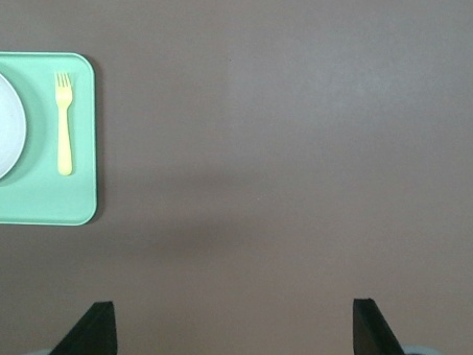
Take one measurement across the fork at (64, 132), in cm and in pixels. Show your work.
Physical size ≈ 15.7 cm
Edge pixels: (64, 72), (64, 174)
Size in the image = 174 − 72 = 102 px
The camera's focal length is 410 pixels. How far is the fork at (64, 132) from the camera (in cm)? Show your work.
Distance = focal length × physical size / size in the image = 410 × 15.7 / 102 = 63.1 cm
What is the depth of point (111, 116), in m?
0.622
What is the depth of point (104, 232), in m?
0.640
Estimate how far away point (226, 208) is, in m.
0.632
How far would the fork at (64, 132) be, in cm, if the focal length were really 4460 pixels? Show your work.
Distance = focal length × physical size / size in the image = 4460 × 15.7 / 102 = 686.5 cm
